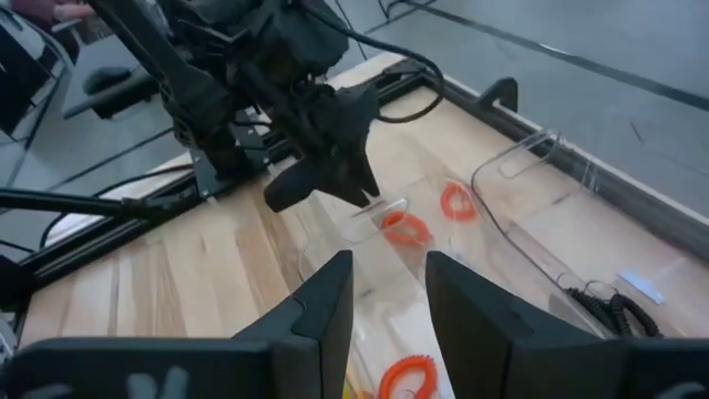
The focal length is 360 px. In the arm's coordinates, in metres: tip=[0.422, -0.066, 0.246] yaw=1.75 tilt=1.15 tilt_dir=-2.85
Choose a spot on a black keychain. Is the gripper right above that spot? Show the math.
Black keychain: pixel (604, 305)
Spot straight below the gripper: below the picture
Gap right in the picture ≈ 0.154 m
Gap up in the picture ≈ 0.093 m
Picture right, in the arm's axes = (cos(yaw), sin(yaw)) = (cos(1.75), sin(1.75)) = (-0.178, 0.984)
Picture up, in the arm's axes = (-sin(yaw), cos(yaw)) = (-0.984, -0.178)
Move = gap right × picture right + gap up × picture up = 0.154 × (-0.178, 0.984) + 0.093 × (-0.984, -0.178) = (-0.119, 0.135) m
Goal = tip + move = (0.422, -0.066) + (-0.119, 0.135) = (0.303, 0.069) m
Length of the move = √((-0.119)² + 0.135²) = 0.180 m
Lined up (within 0.02 m)? 0.180 ≥ 0.02, so no
